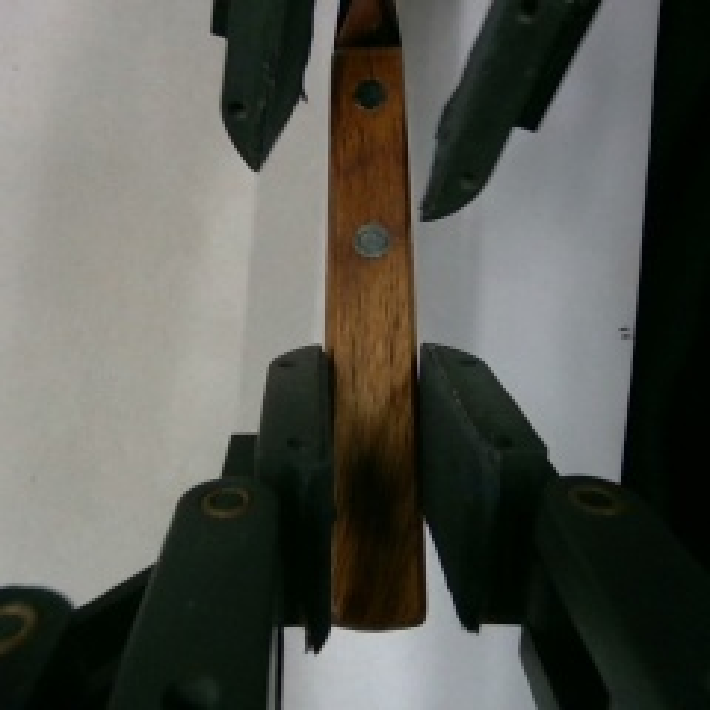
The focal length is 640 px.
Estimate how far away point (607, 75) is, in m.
0.148
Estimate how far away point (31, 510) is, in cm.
16.4
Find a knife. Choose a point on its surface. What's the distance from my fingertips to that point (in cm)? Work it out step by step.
Where the fingertips would meet: at (377, 391), depth ≈ 11.2 cm
Knife: at (374, 338), depth ≈ 8.7 cm
Ahead = object depth − fingertip depth = 8.7 − 11.2 = -2.5 cm
Right of the fingertips ≈ -0.3 cm
Down from the fingertips ≈ -0.9 cm
Total distance = √(ahead² + right² + down²) = √((-2.5)² + (-0.3)² + (-0.9)²) = 2.7 cm
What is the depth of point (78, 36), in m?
0.167
